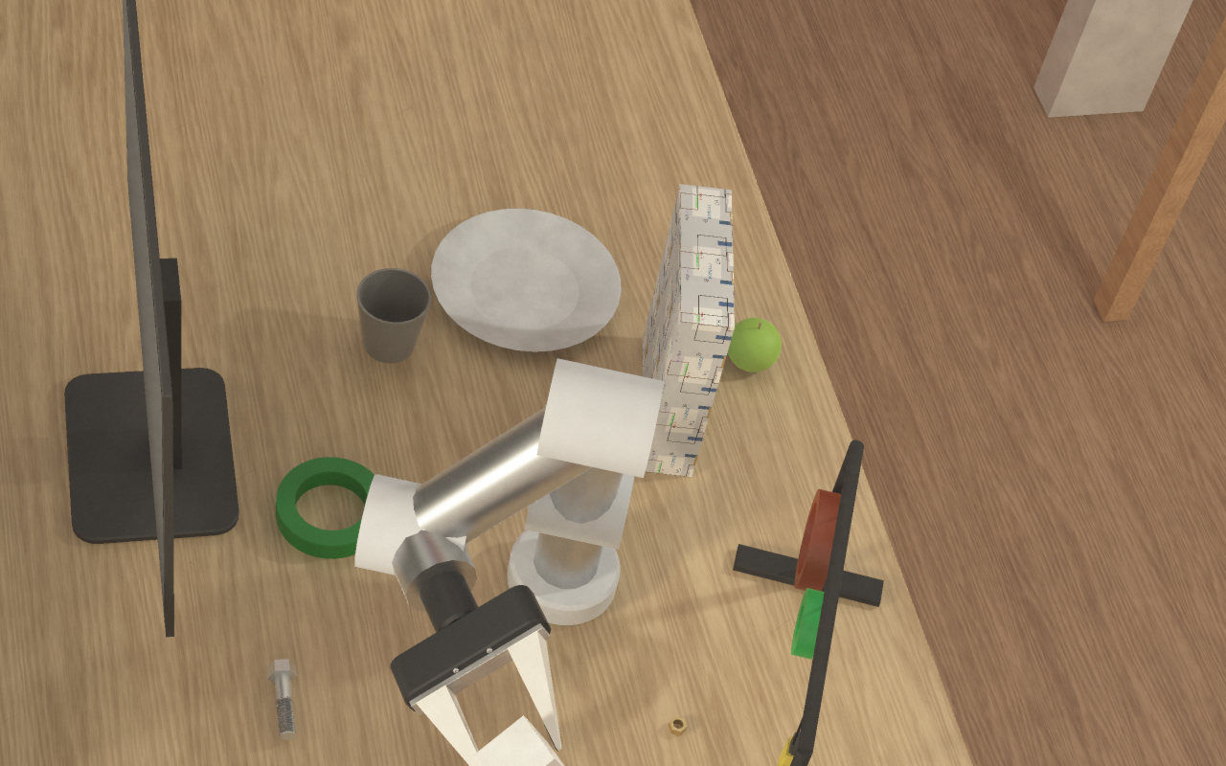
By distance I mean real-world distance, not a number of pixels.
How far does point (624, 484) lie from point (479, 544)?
235mm

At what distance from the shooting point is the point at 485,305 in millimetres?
2590

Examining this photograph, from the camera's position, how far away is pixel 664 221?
8.927 ft

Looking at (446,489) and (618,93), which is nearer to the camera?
(446,489)

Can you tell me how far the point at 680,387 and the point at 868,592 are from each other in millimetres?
299

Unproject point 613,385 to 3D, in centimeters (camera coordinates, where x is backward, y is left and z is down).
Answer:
(-194.9, 0.0, 0.2)

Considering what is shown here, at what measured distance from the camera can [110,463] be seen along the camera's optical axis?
7.770 feet

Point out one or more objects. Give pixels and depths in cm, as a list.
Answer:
- box (690, 325): 228.5 cm

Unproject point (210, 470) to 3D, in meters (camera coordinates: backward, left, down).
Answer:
(-2.381, 0.424, 0.092)

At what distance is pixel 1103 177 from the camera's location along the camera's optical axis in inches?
152.42

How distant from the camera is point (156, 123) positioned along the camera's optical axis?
106.35 inches

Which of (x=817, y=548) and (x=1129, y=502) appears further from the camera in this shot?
(x=1129, y=502)

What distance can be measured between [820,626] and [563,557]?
0.311 m

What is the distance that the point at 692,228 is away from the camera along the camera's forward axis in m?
2.364

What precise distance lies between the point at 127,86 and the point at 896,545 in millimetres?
1476

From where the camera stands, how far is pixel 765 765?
226.4 centimetres

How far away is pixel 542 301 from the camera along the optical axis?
8.553ft
